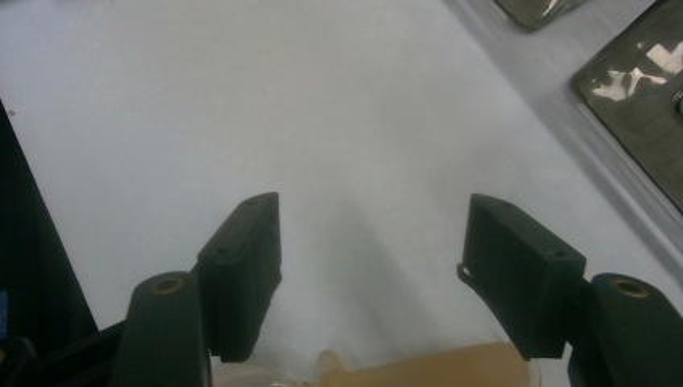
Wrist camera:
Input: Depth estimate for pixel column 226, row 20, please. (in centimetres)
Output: 18.1 centimetres.
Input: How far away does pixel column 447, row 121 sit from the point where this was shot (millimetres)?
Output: 172 millimetres.
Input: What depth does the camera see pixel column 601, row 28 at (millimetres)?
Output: 193 millimetres.
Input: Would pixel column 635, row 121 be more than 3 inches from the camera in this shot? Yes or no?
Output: Yes.
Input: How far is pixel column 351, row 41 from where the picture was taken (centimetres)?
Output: 18.2 centimetres.
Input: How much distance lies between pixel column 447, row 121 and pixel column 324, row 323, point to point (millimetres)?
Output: 110 millimetres.
